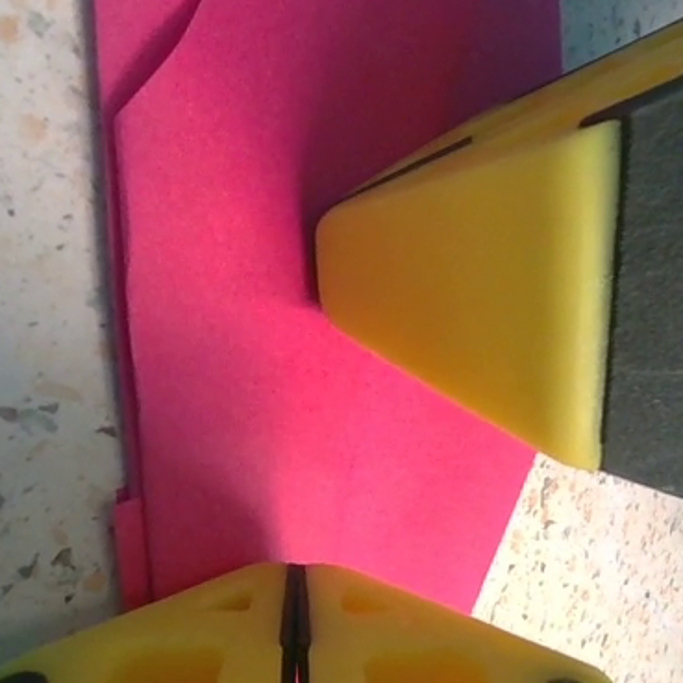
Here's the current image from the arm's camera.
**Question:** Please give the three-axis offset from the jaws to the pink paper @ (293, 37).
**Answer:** The move is 0.1 cm left, 6.5 cm up and 2.7 cm forward.

